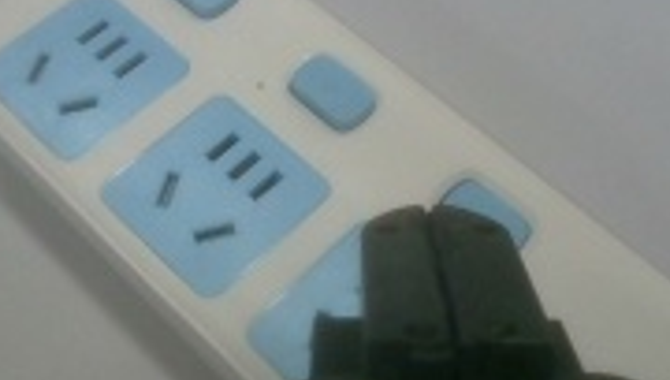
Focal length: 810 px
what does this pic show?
A close-up of a white power strip with light blue sockets and switches, with dark gripper fingers in front of it.
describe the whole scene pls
A white power strip with light blue socket panels and matching switches runs diagonally across a plain greyish surface. Dark gripper fingers come in from the bottom, covering part of one socket panel and one switch. The image is a bit blurry.
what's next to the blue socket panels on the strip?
Blue rounded switches sit next to the socket panels.
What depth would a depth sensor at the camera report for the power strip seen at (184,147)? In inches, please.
Close to 6.6 in.
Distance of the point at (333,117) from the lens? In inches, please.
6.6 in.
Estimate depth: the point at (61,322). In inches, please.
Maybe 7.1 in.
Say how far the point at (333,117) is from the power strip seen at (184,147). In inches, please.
Just about 1.2 in.
